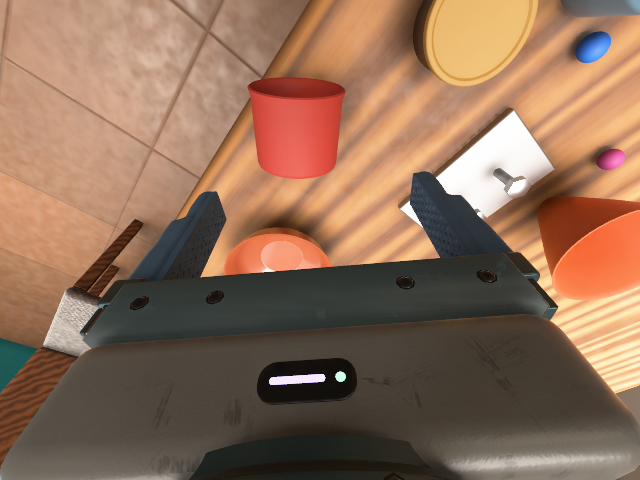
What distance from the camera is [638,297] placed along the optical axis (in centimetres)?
57.1

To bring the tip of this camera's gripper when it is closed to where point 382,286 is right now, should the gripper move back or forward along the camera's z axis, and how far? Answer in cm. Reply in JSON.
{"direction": "back", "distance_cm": 9.1}

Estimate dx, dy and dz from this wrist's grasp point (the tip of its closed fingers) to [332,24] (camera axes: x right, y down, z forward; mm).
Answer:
(16, -199, 125)

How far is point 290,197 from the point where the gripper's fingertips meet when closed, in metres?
0.253

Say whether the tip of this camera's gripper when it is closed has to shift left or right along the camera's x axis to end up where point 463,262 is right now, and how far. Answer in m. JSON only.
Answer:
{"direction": "right", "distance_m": 0.042}

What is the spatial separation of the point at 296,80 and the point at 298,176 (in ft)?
0.383

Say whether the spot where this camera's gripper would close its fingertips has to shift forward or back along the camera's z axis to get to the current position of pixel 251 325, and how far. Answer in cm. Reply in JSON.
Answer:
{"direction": "back", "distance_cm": 9.7}

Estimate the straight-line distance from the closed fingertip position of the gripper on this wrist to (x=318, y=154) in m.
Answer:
0.135

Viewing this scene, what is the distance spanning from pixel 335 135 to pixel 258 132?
0.259 ft

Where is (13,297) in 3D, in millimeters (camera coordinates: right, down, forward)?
(-1831, 344, 1645)

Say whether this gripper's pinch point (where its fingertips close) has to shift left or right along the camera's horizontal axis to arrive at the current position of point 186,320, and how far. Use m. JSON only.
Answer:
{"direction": "left", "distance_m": 0.030}

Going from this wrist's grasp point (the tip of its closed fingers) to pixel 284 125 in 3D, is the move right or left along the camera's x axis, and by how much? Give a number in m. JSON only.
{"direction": "left", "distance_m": 0.030}

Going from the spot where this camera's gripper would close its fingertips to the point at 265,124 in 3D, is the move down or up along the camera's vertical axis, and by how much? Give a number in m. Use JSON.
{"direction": "up", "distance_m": 0.086}

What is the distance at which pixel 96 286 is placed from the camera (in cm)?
138.3

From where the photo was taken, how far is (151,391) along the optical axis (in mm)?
54

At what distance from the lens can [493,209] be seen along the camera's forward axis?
0.414 meters

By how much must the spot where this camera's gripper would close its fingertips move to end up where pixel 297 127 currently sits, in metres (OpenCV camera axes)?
(-0.018, -0.080, 0.096)

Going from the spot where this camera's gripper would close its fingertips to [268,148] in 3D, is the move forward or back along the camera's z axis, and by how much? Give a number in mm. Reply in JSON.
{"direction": "forward", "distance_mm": 117}

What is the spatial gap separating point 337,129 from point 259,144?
0.083 m

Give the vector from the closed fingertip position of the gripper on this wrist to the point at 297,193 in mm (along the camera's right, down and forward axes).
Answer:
(-30, -43, 243)
